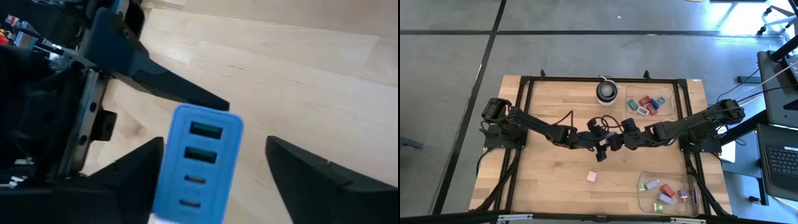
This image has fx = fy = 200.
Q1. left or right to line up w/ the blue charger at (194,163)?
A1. left

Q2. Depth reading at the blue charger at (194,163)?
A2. 7.8 centimetres

